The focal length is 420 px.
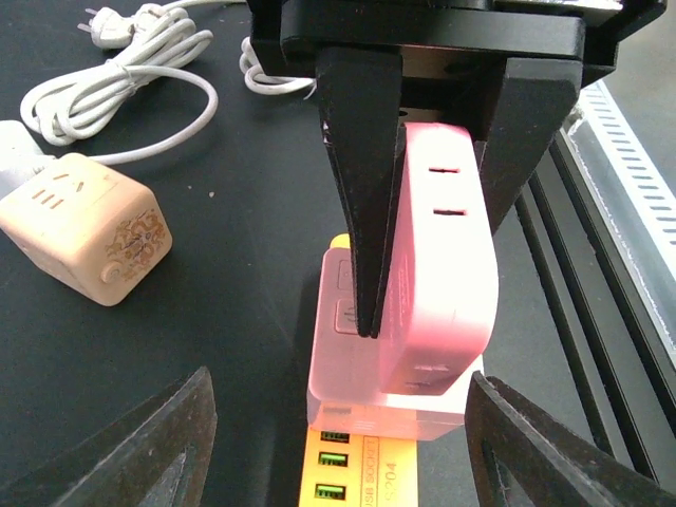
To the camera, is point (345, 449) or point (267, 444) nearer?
point (345, 449)

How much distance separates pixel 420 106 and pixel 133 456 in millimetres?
122

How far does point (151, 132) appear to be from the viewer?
1.070 feet

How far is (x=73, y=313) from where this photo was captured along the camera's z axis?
0.773 feet

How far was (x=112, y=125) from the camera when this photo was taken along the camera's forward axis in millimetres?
328

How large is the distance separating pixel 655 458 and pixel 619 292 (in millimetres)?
104

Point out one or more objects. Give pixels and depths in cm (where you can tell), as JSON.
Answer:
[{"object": "beige cube socket", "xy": [86, 226], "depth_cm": 20.2}, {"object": "coiled white cable", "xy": [117, 95]}, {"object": "orange power strip", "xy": [349, 465], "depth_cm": 17.4}]

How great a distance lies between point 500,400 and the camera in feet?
0.262

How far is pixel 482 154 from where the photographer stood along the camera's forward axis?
0.334 ft

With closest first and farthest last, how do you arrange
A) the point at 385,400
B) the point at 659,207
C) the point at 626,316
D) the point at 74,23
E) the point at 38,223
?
the point at 385,400 → the point at 38,223 → the point at 626,316 → the point at 659,207 → the point at 74,23

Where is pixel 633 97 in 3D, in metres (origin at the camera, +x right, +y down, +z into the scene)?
(0.291, -0.157, 0.406)

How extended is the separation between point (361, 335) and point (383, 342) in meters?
0.015

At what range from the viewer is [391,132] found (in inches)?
3.91

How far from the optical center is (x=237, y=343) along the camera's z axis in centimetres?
23.3

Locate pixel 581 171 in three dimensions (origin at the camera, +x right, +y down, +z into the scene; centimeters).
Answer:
(19.9, -7.0, 33.9)

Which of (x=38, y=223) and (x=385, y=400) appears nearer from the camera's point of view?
(x=385, y=400)

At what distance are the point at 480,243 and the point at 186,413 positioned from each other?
0.218ft

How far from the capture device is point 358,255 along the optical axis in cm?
11.3
